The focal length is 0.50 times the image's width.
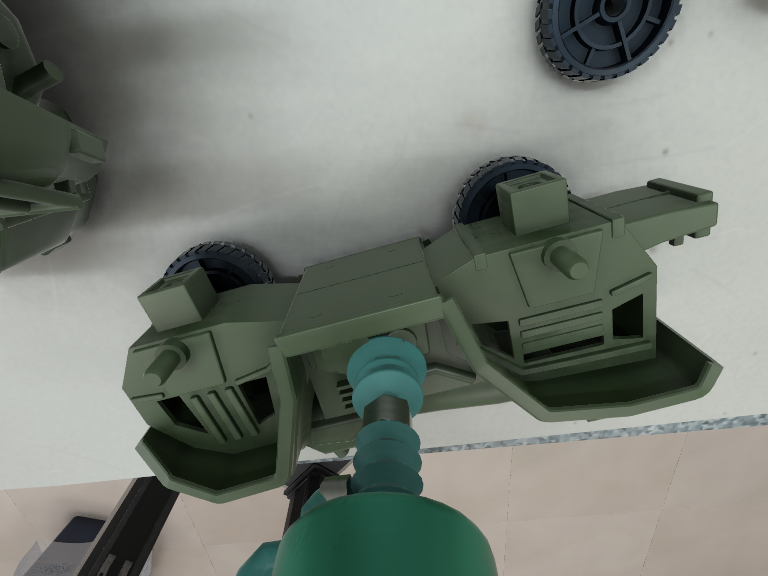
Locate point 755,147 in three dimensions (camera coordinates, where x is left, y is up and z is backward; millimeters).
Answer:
(-142, 54, -151)

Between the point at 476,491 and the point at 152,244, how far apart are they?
5.004 feet

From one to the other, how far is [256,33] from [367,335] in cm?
10.8

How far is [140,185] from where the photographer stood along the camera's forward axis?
6.00 inches

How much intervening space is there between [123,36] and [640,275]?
0.18 m

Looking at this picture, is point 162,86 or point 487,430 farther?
point 487,430

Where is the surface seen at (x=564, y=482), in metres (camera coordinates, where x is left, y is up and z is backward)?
(-0.643, -0.693, -1.411)

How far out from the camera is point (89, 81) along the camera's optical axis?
0.449ft

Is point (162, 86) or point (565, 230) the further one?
point (162, 86)

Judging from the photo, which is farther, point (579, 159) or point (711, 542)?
point (711, 542)

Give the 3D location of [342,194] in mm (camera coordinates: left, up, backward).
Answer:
(16, 37, -156)

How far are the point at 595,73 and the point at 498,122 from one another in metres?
0.03

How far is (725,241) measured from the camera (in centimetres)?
16.8

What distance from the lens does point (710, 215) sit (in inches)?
4.27

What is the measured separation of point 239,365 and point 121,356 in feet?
0.33

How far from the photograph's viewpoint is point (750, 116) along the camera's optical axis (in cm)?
14.6

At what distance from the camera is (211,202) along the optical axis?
6.13 inches

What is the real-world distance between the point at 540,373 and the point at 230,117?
0.14 metres

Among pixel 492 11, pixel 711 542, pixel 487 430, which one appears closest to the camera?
pixel 492 11

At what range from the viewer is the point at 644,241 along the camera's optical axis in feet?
0.36

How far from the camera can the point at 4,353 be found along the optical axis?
0.18 meters

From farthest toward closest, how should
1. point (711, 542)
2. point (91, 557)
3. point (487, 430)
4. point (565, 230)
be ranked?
point (711, 542)
point (91, 557)
point (487, 430)
point (565, 230)

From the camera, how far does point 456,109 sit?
5.64 inches
